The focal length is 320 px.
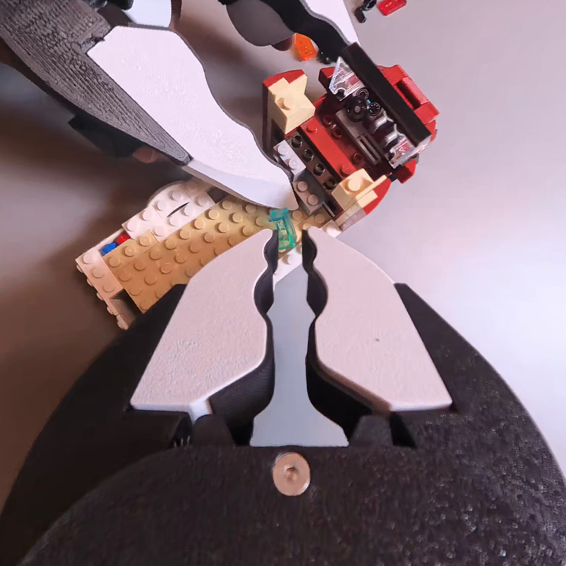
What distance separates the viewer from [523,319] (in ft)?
0.591

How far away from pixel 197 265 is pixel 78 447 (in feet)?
0.317

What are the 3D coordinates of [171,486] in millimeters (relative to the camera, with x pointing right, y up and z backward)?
(-17, -30, -52)

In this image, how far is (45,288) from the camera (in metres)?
0.163

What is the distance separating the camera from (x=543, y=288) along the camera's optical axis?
181 millimetres

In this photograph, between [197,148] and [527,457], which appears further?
[197,148]

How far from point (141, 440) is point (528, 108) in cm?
26.0

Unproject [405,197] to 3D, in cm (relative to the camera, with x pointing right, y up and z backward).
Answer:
(7.2, 5.1, -17.8)

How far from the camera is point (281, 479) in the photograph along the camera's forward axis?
2.16 inches

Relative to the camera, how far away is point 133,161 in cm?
16.7

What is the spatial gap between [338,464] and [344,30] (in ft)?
0.512

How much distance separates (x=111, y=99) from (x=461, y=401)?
0.123 metres

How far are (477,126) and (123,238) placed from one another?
0.693ft

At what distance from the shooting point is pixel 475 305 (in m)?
0.178

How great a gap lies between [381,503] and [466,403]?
2.9cm

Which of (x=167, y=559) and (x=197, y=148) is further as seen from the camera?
(x=197, y=148)

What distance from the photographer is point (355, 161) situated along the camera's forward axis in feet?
0.462

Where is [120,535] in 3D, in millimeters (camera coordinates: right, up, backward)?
(-22, -34, -48)

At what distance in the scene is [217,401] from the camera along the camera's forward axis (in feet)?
0.224

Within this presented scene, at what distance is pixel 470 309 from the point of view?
17.8 centimetres
